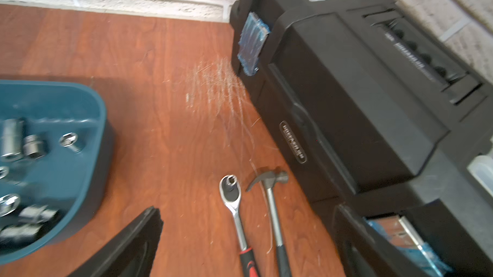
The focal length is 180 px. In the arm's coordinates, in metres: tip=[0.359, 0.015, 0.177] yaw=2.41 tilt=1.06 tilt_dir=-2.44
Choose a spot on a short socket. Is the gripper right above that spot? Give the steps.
Short socket: pixel (32, 143)
Where the gripper would land: (219, 233)
Gap right in the image: about -0.236 m
Gap up in the image: about 0.082 m
Image right, in the arm's axes = (cos(yaw), sin(yaw)) = (cos(2.41), sin(2.41)) = (-0.744, 0.668)
Image up, in the arm's axes = (-sin(yaw), cos(yaw)) = (-0.668, -0.744)
Move = gap right * image right + gap up * image up = -0.236 * (-0.744, 0.668) + 0.082 * (-0.668, -0.744) = (0.121, -0.219) m
Target = tip + move = (0.359, 0.015) + (0.121, -0.219) = (0.480, -0.204) m
Length of the move = sqrt(0.121^2 + (-0.219)^2) = 0.250 m
Lined up (within 0.02 m)? 0.250 >= 0.02, so no
